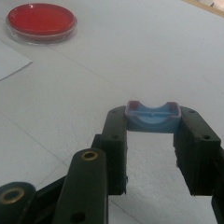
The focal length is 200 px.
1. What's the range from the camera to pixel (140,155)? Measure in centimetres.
15.6 centimetres
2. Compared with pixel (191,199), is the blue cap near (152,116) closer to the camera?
yes
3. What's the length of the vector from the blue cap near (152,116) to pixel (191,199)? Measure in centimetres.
8.9 centimetres
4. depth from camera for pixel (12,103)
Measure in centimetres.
17.8 centimetres
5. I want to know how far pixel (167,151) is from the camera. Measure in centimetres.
15.9 centimetres
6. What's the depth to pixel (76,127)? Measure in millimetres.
169 millimetres
